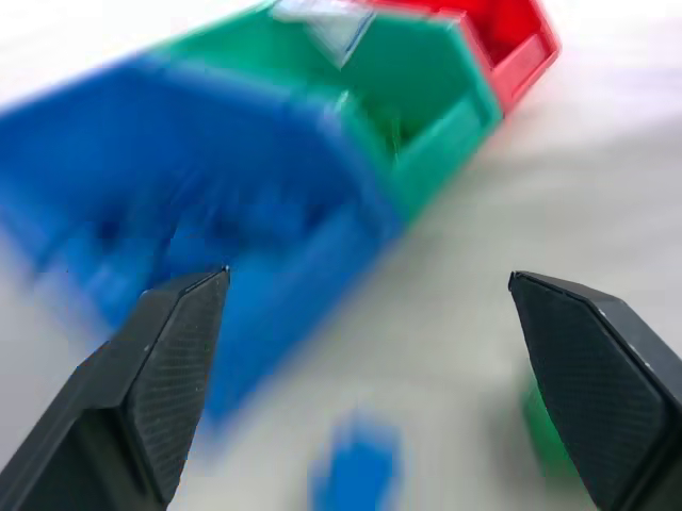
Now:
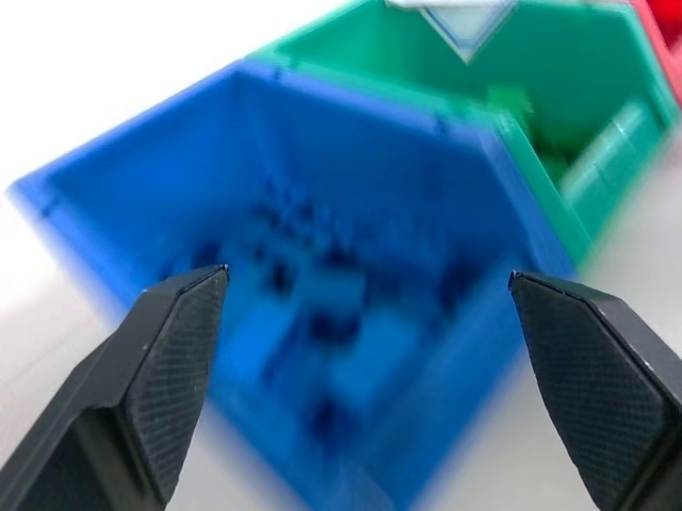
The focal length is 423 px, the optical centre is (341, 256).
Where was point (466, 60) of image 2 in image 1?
[338, 65]
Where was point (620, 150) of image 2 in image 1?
[445, 137]
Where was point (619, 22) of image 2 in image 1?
[445, 38]
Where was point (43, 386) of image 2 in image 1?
out of view
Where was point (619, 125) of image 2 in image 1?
[447, 118]
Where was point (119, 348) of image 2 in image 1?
on the gripper
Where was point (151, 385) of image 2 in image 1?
on the gripper
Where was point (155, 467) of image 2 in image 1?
on the gripper
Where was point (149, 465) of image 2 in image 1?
on the gripper
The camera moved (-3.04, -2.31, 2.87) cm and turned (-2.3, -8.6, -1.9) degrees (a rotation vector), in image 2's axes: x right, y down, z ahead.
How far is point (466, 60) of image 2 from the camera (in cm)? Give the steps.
Same point in image 1: (338, 65)
Lens distortion: small
Without the rotation = (338, 65) rotated by (2.3, 8.6, 1.9) degrees = (409, 43)
Shift in x = 409 − 466 = -57 px
Pixels from centre = 409 − 341 = 68 px
Depth = (focal length × move right − pixels from centre × move ahead) / shift = (423 × (-3.04) − 68 × 2.87) / (-57) = (-1285.92 − 195.16) / (-57) = -1481.08 / (-57) = 26.0 cm
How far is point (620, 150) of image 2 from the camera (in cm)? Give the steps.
Same point in image 1: (445, 137)
Lens distortion: small
Without the rotation = (445, 137) rotated by (2.3, 8.6, 1.9) degrees = (522, 117)
Shift in x = 522 − 620 = -98 px
Pixels from centre = 522 − 341 = 181 px
Depth = (focal length × move right − pixels from centre × move ahead) / shift = (423 × (-3.04) − 181 × 2.87) / (-98) = (-1285.92 − 519.47) / (-98) = -1805.39 / (-98) = 18.4 cm
